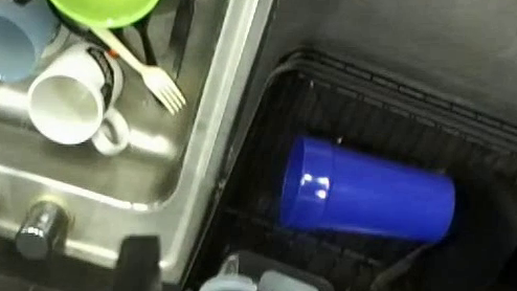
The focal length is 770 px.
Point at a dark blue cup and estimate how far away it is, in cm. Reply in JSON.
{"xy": [358, 194], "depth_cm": 73.9}
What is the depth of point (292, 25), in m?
0.76
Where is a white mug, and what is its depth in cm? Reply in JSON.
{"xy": [74, 92], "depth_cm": 84.2}
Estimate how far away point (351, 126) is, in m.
0.80
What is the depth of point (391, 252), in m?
0.84
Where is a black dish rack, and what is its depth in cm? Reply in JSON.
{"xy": [330, 99], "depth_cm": 78.3}
